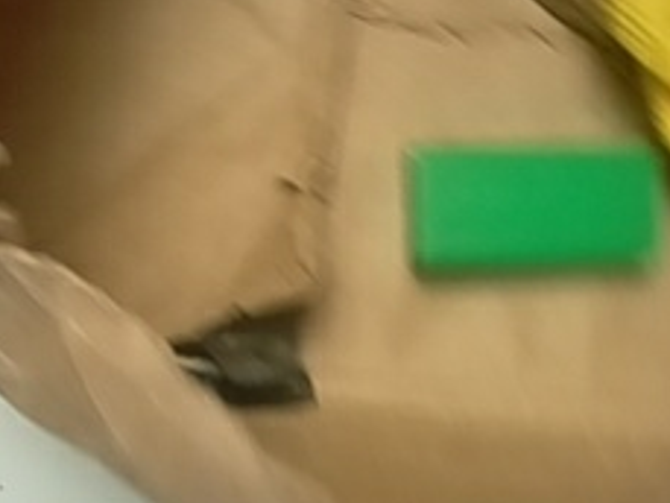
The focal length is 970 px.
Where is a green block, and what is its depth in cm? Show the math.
Position in the image: (490, 206)
Edge pixels: (411, 210), (656, 210)
Apparent span = 656 - 411 = 245 px
Actual span: about 6.1 cm
Distance = focal length * actual span / apparent span = 970 * 6.1 / 245 = 24.2 cm
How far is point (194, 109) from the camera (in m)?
0.247
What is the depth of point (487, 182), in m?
0.236
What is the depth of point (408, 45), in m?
0.251
